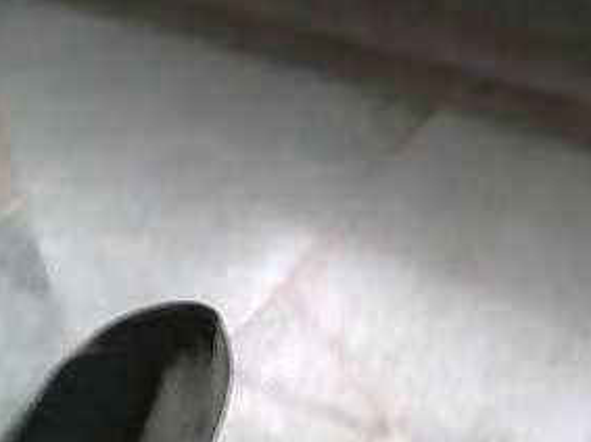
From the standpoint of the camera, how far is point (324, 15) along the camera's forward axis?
0.426 meters

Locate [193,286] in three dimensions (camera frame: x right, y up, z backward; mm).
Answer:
(-81, -52, -677)

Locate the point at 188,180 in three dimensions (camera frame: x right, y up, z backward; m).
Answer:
(-0.087, 0.034, -0.698)

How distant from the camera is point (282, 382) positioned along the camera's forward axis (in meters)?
0.650

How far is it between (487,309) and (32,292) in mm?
362

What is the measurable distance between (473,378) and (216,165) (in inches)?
10.56

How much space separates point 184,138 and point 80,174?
91mm

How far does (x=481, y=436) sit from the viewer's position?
623 millimetres

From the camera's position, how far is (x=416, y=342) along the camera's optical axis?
644 millimetres

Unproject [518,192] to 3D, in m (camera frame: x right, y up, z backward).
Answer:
(0.178, 0.023, -0.663)

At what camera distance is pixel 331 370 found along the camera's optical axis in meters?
0.647

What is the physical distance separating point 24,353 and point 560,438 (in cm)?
42.2

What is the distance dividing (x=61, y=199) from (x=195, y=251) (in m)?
0.122

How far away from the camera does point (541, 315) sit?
2.102ft

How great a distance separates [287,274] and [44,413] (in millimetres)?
598

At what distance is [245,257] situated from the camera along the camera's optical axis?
67.7 centimetres

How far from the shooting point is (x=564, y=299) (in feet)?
2.103

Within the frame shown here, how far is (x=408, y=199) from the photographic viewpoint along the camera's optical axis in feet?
2.206
